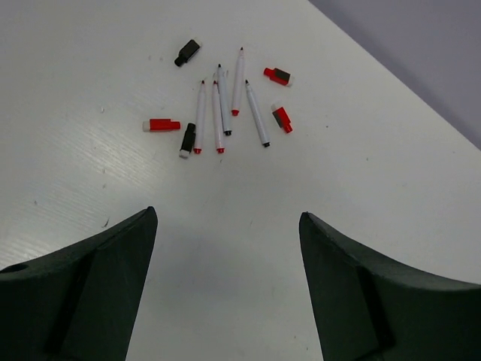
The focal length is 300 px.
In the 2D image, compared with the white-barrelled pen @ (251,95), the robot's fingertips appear lower.
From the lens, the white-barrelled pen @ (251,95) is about 37.3 cm away.
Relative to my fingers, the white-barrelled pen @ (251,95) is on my right.
